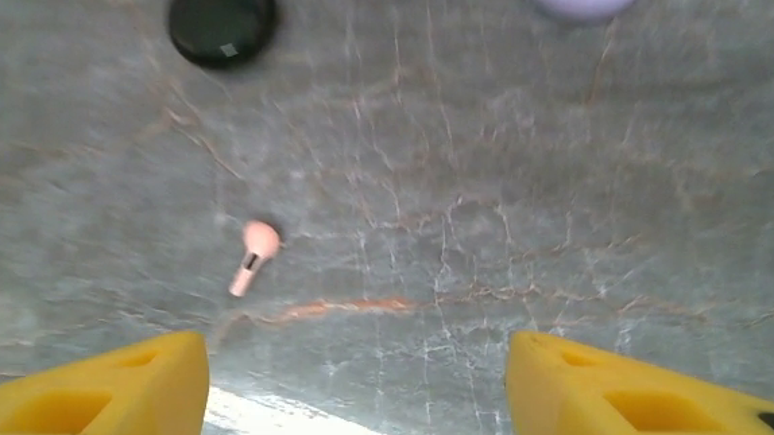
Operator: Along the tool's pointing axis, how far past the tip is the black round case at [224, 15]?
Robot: 15.6 cm from the fingertips.
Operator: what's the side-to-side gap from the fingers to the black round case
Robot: Close to 5.5 cm left.
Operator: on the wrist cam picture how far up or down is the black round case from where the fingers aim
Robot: The black round case is 2.9 cm up.
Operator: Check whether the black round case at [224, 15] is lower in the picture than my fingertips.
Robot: No.
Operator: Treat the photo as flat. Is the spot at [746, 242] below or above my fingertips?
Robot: In the photo, the spot at [746, 242] is above the fingertips.
